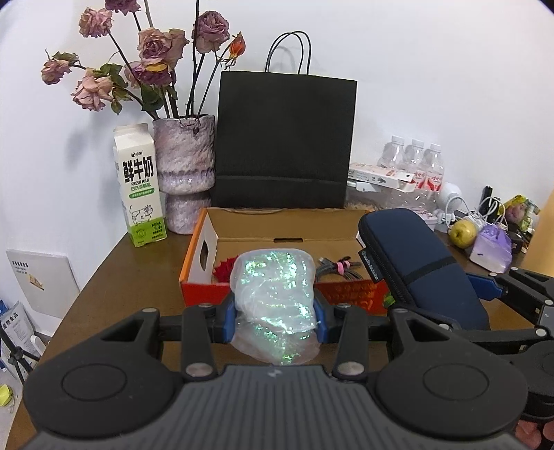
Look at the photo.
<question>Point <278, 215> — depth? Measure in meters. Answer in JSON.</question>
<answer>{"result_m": 0.497}</answer>
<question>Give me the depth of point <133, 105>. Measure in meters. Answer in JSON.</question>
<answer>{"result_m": 0.496}</answer>
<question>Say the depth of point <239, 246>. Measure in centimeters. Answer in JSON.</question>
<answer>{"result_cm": 49.2}</answer>
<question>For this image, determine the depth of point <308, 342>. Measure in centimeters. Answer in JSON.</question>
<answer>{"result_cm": 11.8}</answer>
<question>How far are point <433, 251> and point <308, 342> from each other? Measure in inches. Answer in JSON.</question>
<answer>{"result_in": 4.7}</answer>
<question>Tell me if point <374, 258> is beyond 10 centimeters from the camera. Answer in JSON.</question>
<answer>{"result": true}</answer>
